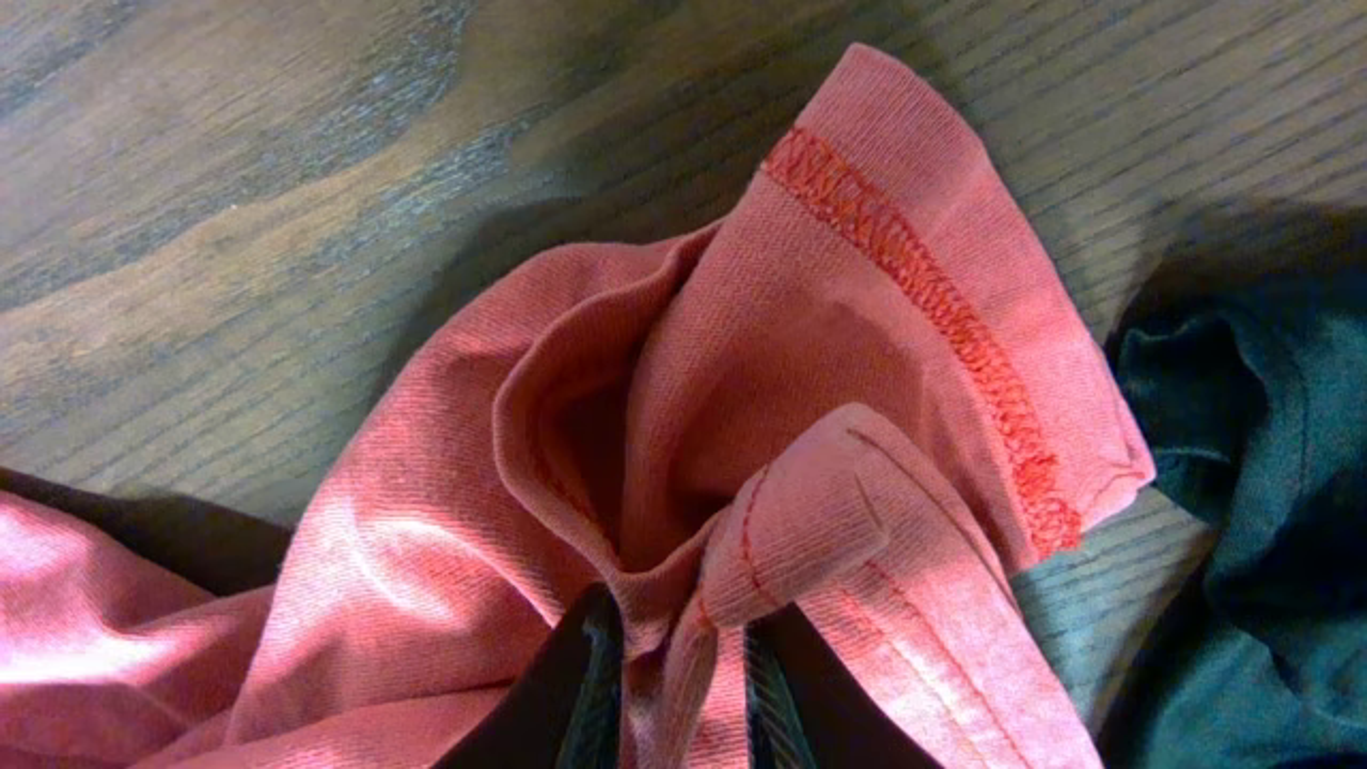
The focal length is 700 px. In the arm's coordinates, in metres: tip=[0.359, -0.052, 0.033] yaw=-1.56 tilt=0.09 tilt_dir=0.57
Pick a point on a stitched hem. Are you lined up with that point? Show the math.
Stitched hem: at (919, 278)
Going straight down, the gripper lands at: (689, 477)
Offset right in the picture ≈ 0.032 m
Offset up in the picture ≈ 0.046 m
Picture right, in the arm's axes = (cos(yaw), sin(yaw)) = (cos(-1.56), sin(-1.56)) = (0.011, -1.000)
Picture up, in the arm's axes = (-sin(yaw), cos(yaw)) = (1.000, 0.011)
Move = offset right × picture right + offset up × picture up = 0.032 × (0.011, -1.000) + 0.046 × (1.000, 0.011) = (0.046, -0.031) m
Target = tip + move = (0.359, -0.052) + (0.046, -0.031) = (0.405, -0.083) m
Length of the move = √(0.046² + (-0.031)²) = 0.055 m
Lined up (within 0.02 m)? 0.055 ≥ 0.02, so no
